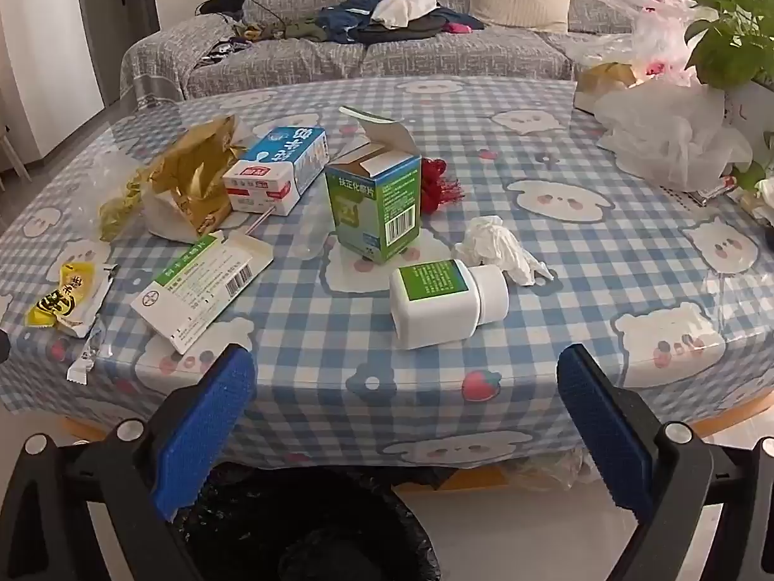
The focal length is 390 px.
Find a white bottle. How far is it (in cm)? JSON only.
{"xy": [439, 304], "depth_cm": 22.0}
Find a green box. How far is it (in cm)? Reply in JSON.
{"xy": [373, 180], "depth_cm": 25.4}
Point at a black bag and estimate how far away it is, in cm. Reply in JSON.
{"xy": [317, 561], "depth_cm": 43.8}
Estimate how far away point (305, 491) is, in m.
0.39
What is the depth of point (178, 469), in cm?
5.9
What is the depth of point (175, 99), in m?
1.12
